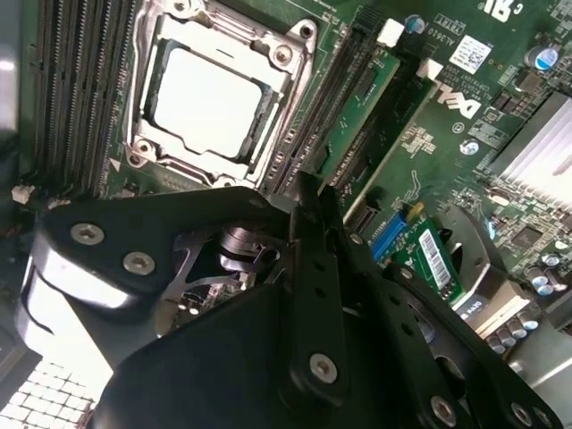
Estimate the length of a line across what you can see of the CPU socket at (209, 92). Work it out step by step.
Actual size ≈ 7.2 cm
Opposite edges: (143, 78), (295, 110)
Size in pixels = √((295 − 143)² + (110 − 78)²) = 155 px
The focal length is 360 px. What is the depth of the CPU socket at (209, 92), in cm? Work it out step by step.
Distance from the camera = focal length × actual size ÷ size in pixels = 360 × 7.2 ÷ 155 = 16.7 cm
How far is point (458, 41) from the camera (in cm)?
14.7
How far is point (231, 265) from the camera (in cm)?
11.1
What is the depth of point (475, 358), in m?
0.09
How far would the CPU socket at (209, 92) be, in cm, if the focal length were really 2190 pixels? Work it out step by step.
Distance from the camera = focal length × actual size ÷ size in pixels = 2190 × 7.2 ÷ 155 = 101.7 cm
